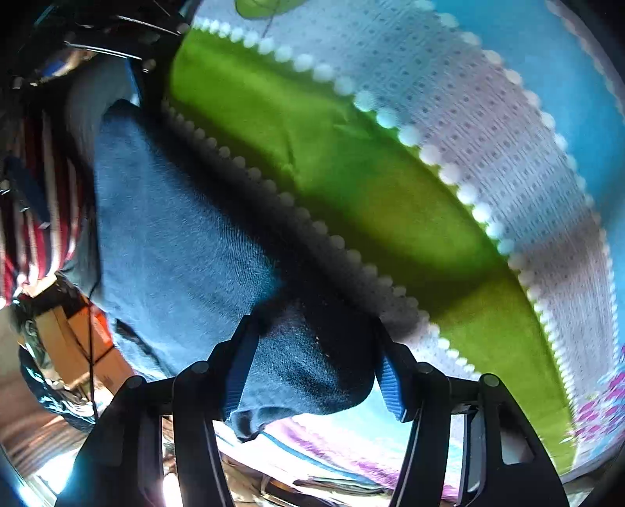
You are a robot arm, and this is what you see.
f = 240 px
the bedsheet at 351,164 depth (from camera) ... 100 millimetres
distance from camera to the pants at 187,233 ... 131 millimetres
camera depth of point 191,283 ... 151 millimetres
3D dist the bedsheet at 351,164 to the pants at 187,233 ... 101 millimetres
